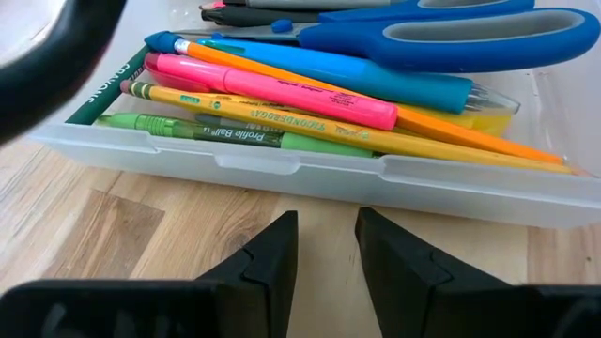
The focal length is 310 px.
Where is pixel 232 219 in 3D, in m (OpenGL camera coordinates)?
(-0.025, -0.017, -0.107)

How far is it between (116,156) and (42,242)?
5.2 cm

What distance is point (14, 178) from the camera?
0.13m

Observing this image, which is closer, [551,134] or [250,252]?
[250,252]

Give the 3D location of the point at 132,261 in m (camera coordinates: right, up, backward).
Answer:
(-0.060, -0.031, -0.106)

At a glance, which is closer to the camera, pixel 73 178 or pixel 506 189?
pixel 506 189

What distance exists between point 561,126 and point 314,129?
8.7cm

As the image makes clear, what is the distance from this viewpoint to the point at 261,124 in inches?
3.95

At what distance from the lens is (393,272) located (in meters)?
0.07

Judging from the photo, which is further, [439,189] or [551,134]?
[551,134]

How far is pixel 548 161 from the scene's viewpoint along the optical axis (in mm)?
82

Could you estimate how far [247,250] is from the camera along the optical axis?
74mm

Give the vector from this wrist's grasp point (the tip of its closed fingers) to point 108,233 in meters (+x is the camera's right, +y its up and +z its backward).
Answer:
(-0.083, -0.004, -0.003)

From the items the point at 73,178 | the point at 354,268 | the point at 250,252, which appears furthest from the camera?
the point at 73,178

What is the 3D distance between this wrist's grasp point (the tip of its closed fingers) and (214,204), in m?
0.04

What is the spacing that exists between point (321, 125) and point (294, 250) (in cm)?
3.8

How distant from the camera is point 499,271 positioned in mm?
88

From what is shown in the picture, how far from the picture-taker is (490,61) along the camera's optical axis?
3.02 inches

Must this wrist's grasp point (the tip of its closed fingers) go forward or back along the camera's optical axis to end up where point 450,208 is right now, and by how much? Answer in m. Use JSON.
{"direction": "back", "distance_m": 0.023}

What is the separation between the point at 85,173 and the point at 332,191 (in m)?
0.11

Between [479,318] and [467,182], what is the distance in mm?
39

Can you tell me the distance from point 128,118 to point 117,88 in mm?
18

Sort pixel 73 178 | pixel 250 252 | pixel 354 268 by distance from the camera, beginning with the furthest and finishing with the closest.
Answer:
1. pixel 73 178
2. pixel 354 268
3. pixel 250 252

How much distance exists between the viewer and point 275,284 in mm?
63

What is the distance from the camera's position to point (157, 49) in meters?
0.12

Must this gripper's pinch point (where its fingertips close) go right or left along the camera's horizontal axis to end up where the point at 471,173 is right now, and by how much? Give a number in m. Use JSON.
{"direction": "right", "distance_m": 0.031}

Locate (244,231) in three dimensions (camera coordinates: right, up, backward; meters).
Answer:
(-0.020, -0.021, -0.105)
